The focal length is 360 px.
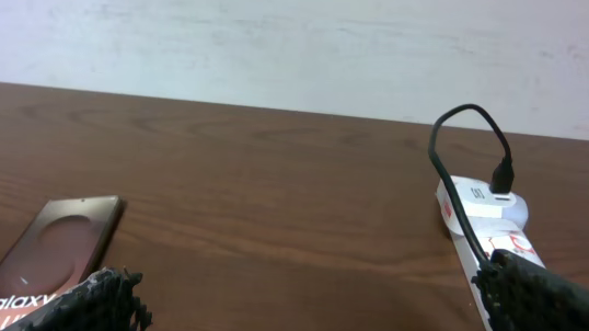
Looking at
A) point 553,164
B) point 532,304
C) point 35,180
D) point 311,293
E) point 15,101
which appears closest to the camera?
point 532,304

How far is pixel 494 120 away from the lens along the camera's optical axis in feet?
1.932

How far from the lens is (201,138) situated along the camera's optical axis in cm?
51.9

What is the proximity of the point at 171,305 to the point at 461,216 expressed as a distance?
0.259 meters

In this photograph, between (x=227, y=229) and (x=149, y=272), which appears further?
(x=227, y=229)

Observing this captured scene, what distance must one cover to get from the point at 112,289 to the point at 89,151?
45.0cm

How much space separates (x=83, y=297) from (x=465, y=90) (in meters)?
0.610

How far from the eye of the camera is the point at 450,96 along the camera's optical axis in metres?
0.580

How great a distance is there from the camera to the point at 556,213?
0.404 metres

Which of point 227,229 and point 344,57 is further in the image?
point 344,57

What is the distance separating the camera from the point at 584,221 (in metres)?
0.393

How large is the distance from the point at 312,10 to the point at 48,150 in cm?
42.3

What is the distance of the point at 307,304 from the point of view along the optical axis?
0.943ft

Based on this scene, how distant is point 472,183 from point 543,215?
5.22 inches

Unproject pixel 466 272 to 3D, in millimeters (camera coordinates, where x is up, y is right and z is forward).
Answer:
(-97, 156, 320)

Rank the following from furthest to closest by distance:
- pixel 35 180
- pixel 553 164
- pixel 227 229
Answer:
pixel 553 164 → pixel 35 180 → pixel 227 229

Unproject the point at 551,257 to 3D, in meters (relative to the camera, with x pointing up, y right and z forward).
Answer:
(-0.089, 0.251, 0.344)

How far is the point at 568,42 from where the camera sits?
0.519m

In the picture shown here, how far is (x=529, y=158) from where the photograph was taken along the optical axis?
1.694 ft

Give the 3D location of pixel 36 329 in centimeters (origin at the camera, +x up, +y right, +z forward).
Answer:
(-3.1, -4.9, 6.7)

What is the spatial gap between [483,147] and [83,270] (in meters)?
0.535

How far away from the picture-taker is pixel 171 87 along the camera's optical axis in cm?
62.9

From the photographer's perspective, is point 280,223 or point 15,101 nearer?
point 280,223
